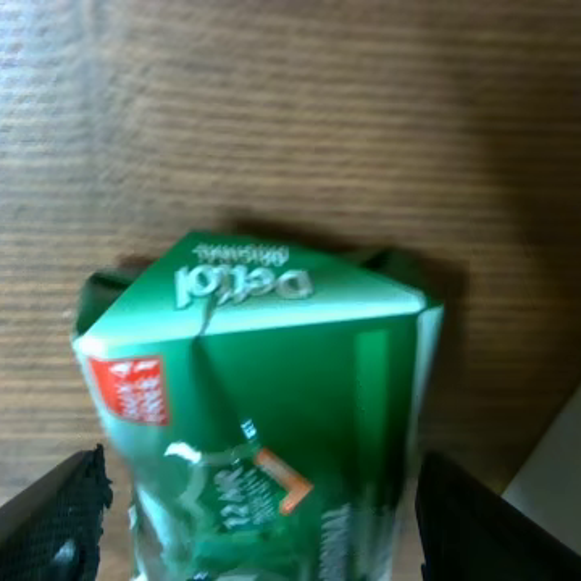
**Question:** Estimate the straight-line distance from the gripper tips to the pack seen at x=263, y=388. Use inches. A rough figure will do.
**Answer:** 1 inch

